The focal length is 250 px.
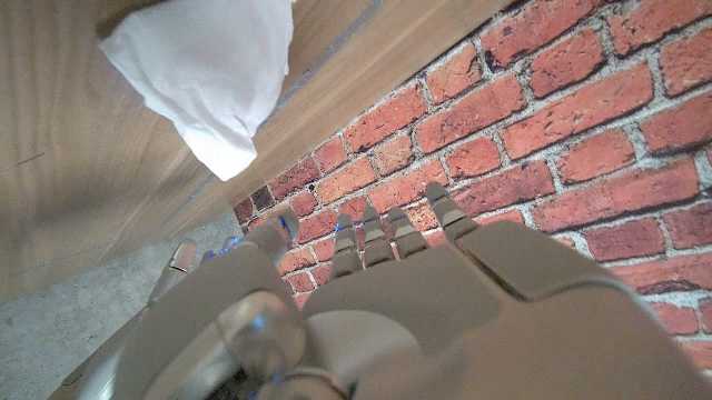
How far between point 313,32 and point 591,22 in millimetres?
393

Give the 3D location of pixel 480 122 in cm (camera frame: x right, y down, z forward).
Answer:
(22.4, -13.3, 42.8)

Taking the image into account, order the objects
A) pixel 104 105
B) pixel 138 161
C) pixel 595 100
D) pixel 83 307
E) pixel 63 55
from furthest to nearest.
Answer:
pixel 83 307 → pixel 595 100 → pixel 138 161 → pixel 104 105 → pixel 63 55

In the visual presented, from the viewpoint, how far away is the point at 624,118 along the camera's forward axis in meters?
0.35

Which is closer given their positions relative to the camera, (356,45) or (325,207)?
(356,45)

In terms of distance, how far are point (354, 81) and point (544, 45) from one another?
0.29 metres

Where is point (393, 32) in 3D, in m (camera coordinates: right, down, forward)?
(0.047, -0.176, 0.272)

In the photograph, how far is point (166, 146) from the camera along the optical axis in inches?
9.94

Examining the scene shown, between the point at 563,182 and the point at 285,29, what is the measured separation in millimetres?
457

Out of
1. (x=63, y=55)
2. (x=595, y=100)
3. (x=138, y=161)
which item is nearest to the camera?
(x=63, y=55)

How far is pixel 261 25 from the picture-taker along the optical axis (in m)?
0.16

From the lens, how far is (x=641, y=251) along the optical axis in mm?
382

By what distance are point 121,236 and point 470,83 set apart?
0.68 meters

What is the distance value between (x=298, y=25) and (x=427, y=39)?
0.741ft

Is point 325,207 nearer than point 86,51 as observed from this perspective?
No

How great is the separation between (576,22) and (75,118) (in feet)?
1.83

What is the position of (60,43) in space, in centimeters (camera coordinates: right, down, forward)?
(-13.9, -7.2, 11.9)

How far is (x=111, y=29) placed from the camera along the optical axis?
0.12 meters

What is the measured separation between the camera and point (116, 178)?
0.856 ft

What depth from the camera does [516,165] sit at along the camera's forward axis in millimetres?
422

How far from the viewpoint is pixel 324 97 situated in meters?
0.34

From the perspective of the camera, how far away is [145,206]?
38.0 cm

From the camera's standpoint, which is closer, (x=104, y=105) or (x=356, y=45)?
(x=104, y=105)
